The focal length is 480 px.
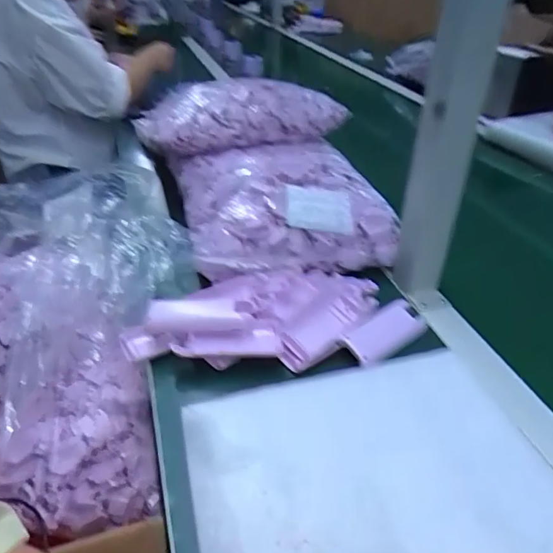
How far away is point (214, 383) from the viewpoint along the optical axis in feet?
1.52

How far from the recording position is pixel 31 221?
0.73 meters

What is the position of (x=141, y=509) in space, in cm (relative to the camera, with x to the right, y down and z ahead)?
(-14.0, 24.1, 49.2)

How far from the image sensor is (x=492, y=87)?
87.9 centimetres

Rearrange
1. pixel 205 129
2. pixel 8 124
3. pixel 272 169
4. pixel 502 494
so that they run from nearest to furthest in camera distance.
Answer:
pixel 502 494 → pixel 272 169 → pixel 205 129 → pixel 8 124

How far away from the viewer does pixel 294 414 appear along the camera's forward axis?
0.41 meters

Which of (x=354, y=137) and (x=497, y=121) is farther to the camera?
(x=497, y=121)

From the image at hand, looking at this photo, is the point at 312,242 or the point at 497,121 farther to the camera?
the point at 497,121

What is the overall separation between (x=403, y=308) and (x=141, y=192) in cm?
41.3

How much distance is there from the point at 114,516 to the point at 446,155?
0.49 metres

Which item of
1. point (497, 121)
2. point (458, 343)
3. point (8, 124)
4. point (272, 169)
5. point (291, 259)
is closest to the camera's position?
point (458, 343)

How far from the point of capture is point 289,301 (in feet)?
1.67

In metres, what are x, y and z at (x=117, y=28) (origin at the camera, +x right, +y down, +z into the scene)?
(-0.532, -0.830, 1.593)

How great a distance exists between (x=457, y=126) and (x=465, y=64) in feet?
0.19

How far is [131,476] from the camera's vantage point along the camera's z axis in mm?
490

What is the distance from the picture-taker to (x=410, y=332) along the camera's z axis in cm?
50.1

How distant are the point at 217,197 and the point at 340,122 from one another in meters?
0.25

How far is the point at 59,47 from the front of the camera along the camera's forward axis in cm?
90.3

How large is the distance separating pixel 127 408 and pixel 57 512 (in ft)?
0.38

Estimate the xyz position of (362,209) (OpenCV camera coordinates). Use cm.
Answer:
(10.1, -7.9, 55.8)

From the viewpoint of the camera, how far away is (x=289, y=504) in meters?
0.35

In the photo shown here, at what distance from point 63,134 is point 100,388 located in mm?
693

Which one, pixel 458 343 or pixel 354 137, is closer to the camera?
pixel 458 343
